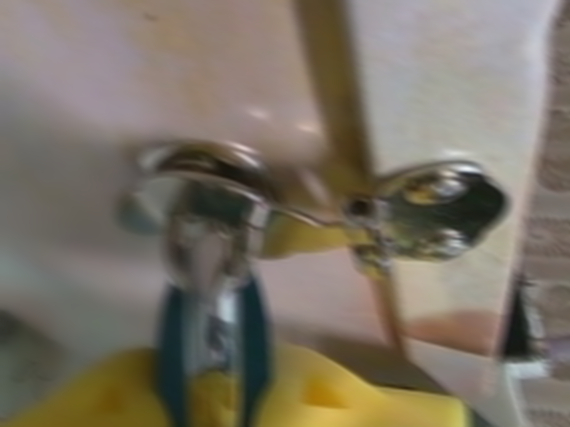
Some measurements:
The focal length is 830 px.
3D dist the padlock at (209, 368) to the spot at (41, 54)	3.3 cm
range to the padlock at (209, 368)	8.1 cm
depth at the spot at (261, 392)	8.6 cm
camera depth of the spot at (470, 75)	6.7 cm
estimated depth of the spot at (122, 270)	12.6 cm
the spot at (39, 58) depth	7.1 cm
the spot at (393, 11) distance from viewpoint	6.0 cm
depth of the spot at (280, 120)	7.7 cm
